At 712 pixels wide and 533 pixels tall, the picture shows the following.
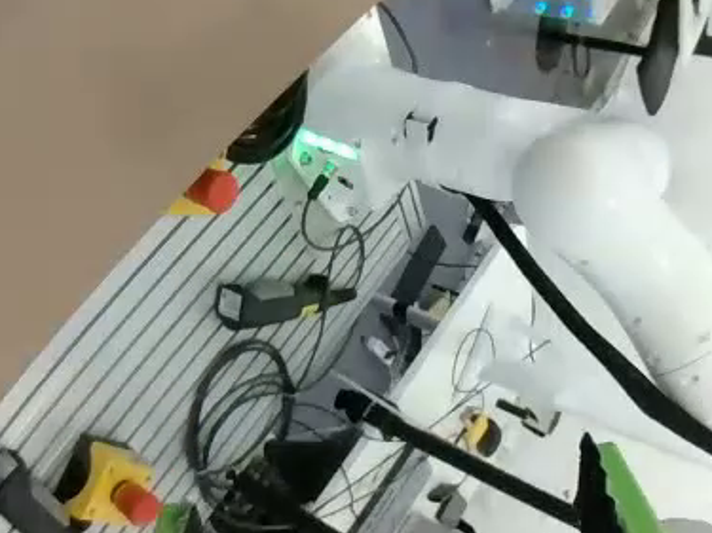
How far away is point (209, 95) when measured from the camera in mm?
505

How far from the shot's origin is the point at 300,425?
1.002 m

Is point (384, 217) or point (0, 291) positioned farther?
point (384, 217)

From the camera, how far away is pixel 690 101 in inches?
122.19

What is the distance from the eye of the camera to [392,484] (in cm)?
108.4

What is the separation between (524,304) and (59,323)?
976 mm

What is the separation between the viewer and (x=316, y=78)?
76.4cm

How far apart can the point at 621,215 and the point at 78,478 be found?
0.589m

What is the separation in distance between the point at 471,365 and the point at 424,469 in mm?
203

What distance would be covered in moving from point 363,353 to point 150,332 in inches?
17.52

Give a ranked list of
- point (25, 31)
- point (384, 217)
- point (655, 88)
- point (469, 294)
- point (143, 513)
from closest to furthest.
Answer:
1. point (25, 31)
2. point (143, 513)
3. point (384, 217)
4. point (469, 294)
5. point (655, 88)

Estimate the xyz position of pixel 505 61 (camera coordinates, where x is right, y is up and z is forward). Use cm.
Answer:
(69.7, 97.0, 308.1)

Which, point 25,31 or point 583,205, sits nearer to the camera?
point 25,31

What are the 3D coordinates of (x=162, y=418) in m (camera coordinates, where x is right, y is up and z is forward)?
(-0.227, -0.174, 0.764)

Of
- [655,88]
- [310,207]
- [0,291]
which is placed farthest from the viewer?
[655,88]

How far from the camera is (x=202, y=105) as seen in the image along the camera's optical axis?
501 millimetres

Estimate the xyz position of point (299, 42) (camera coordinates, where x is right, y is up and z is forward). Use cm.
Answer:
(-4.9, 19.2, 56.5)

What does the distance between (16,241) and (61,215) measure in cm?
3.7

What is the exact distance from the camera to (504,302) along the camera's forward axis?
1.216 meters

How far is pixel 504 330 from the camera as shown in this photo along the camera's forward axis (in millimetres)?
1223

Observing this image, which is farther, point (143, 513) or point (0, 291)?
point (143, 513)

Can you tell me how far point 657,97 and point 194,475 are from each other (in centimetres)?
310.2

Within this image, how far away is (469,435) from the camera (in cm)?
131.6
